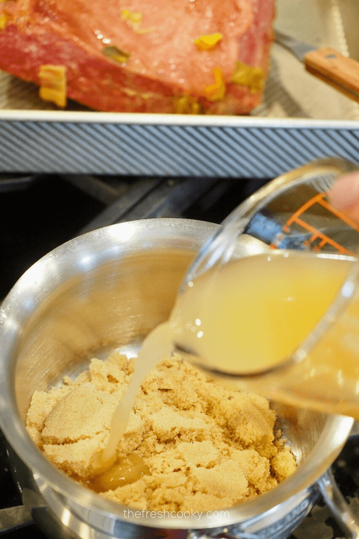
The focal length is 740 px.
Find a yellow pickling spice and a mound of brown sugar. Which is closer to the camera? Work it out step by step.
Yellow pickling spice: at (53, 84), depth ≈ 45.3 cm
Mound of brown sugar: at (164, 434), depth ≈ 33.0 cm
Depths: 33.0 < 45.3
Closer: mound of brown sugar
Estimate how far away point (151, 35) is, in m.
0.447
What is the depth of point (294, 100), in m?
0.504
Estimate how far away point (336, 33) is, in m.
0.559
